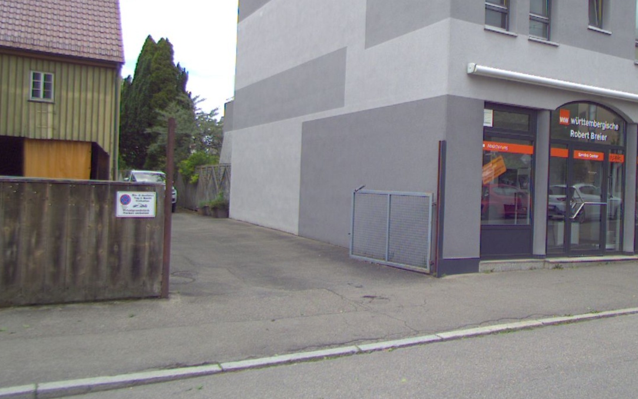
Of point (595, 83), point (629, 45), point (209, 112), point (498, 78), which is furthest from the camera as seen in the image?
point (209, 112)

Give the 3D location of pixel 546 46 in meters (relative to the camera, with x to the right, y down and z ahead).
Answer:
(4.30, -2.78, 10.52)

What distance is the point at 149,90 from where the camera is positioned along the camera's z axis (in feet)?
101

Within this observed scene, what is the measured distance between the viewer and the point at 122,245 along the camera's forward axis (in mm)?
7363

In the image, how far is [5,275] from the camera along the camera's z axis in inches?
271

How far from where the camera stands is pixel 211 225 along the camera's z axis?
16103mm

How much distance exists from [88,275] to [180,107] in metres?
20.8

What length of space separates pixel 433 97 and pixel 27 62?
689 inches

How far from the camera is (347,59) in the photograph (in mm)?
12534

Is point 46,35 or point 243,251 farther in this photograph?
point 46,35

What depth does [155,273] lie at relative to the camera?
24.8 feet

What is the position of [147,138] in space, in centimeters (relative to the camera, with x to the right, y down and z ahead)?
(-875, -305, 3081)

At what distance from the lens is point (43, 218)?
276 inches

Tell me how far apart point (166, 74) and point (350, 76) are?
2050 centimetres

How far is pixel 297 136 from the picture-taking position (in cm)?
1501

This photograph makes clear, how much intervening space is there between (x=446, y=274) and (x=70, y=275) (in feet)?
17.8

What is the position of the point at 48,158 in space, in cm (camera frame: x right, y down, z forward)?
(-986, -146, 2228)

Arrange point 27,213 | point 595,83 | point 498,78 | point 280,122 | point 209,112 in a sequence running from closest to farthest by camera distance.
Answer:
point 27,213
point 498,78
point 595,83
point 280,122
point 209,112

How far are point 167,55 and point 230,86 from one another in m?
12.3

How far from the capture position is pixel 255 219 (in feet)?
58.1

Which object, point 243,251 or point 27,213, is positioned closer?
point 27,213

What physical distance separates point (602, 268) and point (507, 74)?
3748 millimetres
